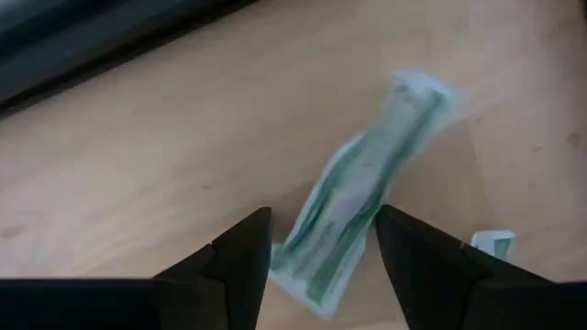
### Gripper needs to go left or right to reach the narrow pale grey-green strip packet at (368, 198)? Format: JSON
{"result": "right"}

